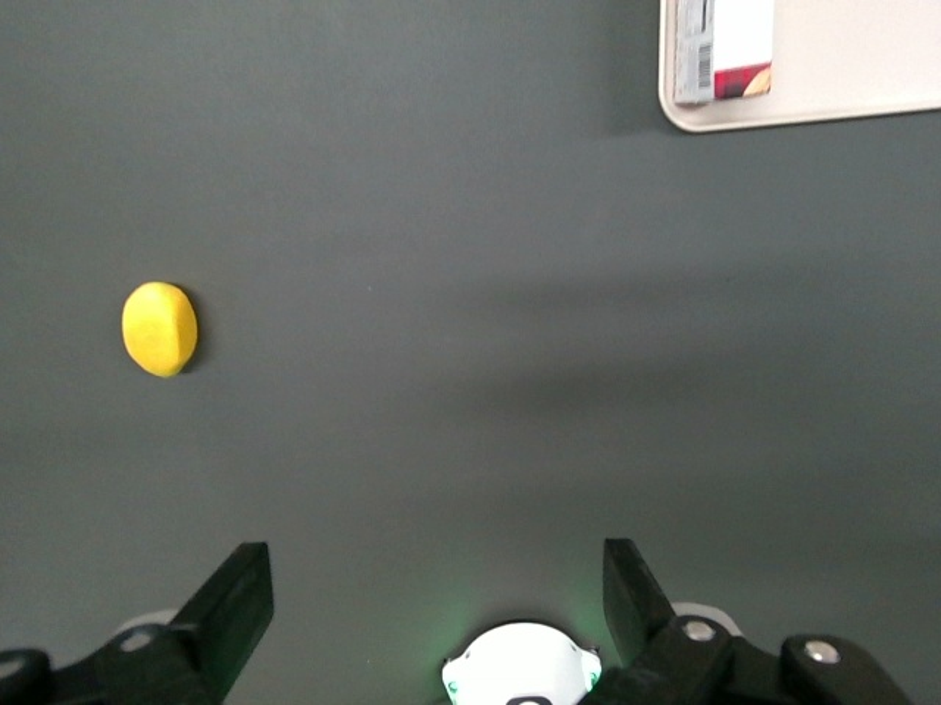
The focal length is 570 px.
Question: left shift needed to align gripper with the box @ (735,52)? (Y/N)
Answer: N

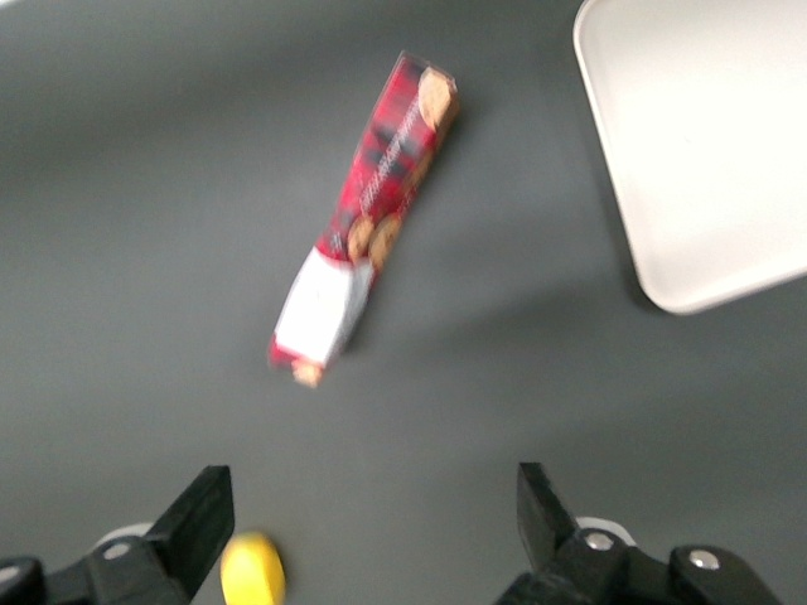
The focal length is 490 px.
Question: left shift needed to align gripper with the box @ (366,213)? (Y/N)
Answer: Y

